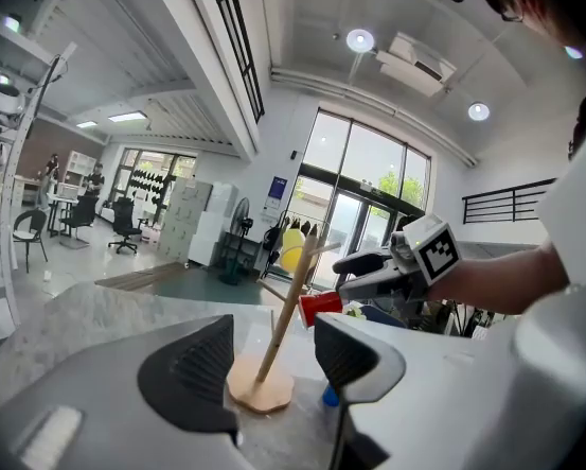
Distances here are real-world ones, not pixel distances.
| distance between point (412, 174) and point (359, 145) | 174 cm |
| measured depth of point (226, 275) | 257 cm |
| 3D dist point (366, 183) to point (173, 174) | 503 cm |
| point (230, 170) depth estimate | 326 cm |
